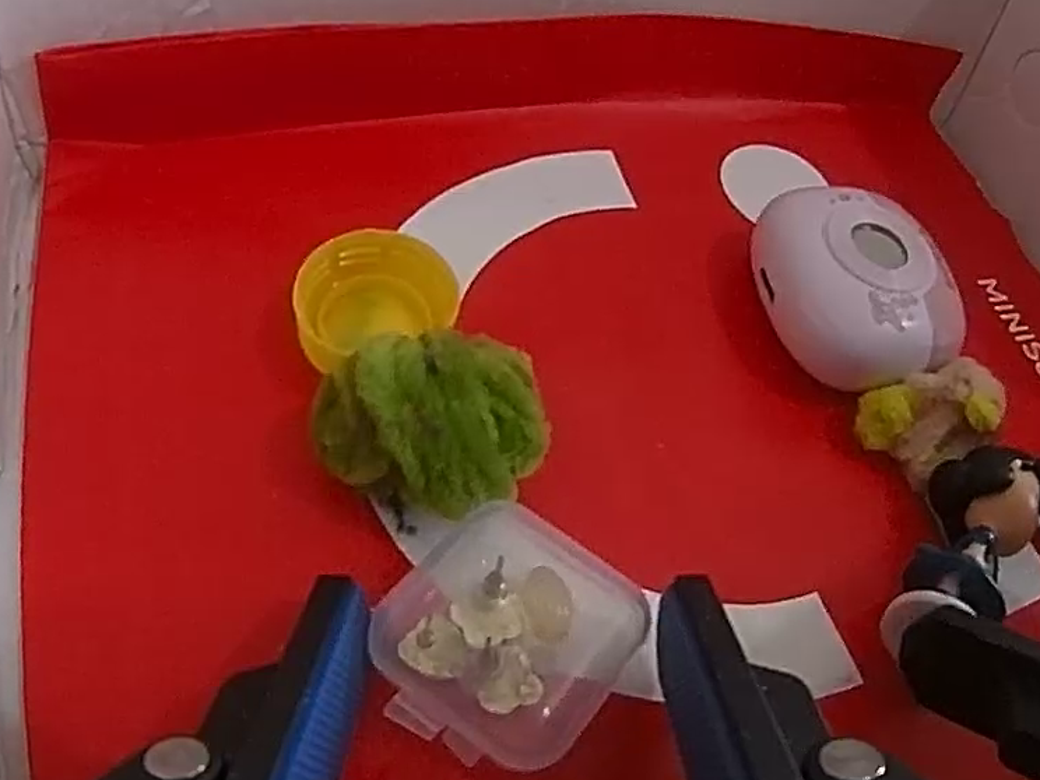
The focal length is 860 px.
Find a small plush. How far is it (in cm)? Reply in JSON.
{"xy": [931, 413], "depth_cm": 15.9}
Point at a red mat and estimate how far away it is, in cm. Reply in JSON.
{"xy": [176, 503], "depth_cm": 13.6}
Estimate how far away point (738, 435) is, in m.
0.164
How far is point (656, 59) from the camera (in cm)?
21.0
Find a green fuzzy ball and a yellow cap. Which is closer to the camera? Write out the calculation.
Green fuzzy ball: pixel (435, 413), depth: about 12.7 cm
Yellow cap: pixel (372, 294), depth: about 15.3 cm
Depths: 12.7 < 15.3
Closer to the camera: green fuzzy ball
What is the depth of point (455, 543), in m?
0.124
